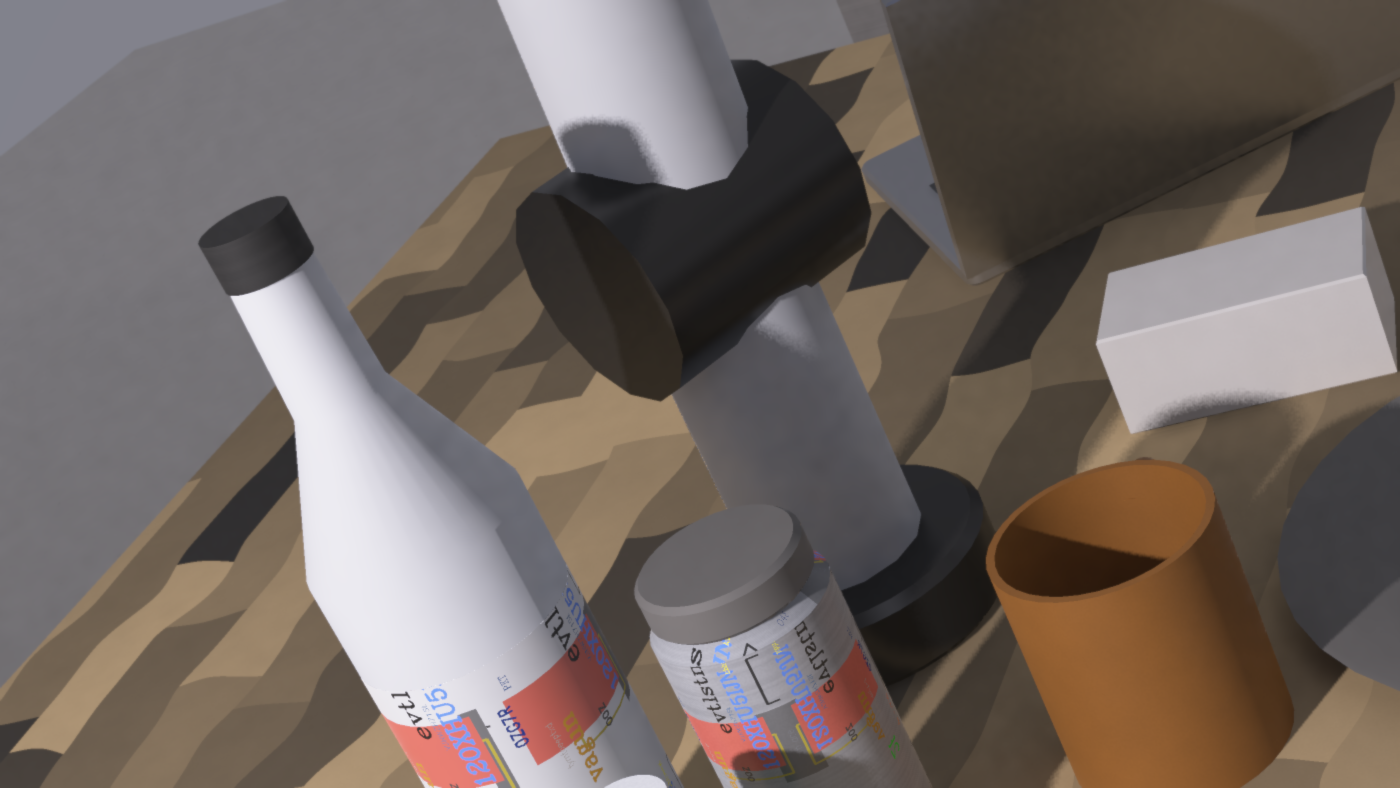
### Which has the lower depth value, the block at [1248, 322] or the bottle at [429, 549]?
Closer: the bottle

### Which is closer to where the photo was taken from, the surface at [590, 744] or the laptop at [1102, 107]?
It's the surface at [590, 744].

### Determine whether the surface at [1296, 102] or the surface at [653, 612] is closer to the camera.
I'd say the surface at [653, 612].

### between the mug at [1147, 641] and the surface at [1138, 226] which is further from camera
the surface at [1138, 226]

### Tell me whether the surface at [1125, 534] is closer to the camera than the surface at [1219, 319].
yes

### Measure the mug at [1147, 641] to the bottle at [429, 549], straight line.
I'd say 0.229 meters.

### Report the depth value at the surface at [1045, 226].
The depth is 1.150 meters.

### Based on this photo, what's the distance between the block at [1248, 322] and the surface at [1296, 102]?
Estimated: 0.263 meters.

